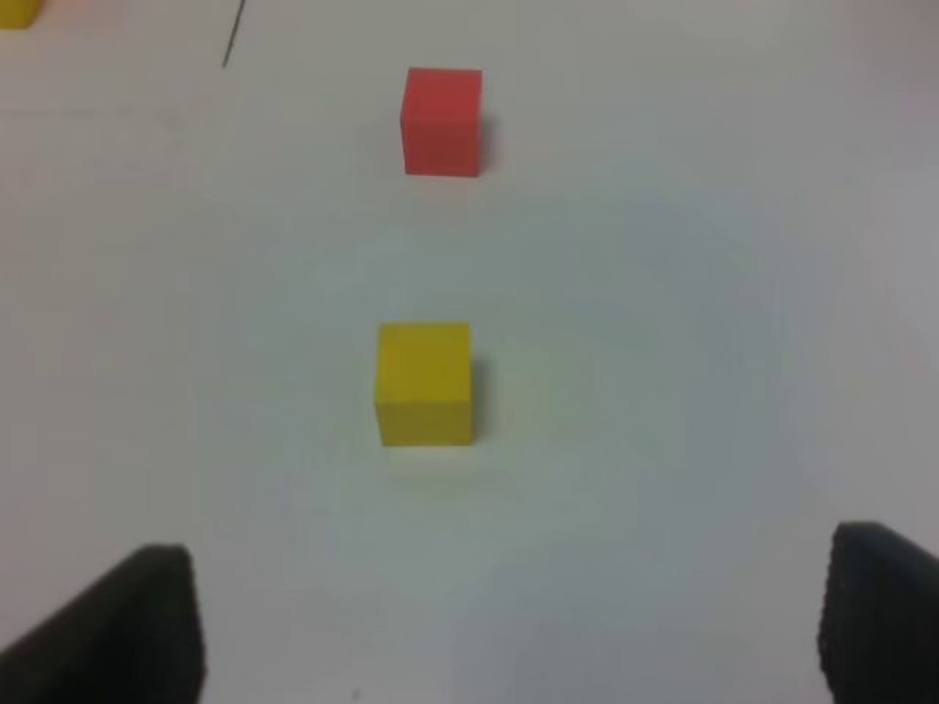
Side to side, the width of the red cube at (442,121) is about forty millimetres.
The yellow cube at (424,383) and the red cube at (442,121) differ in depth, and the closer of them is the yellow cube.
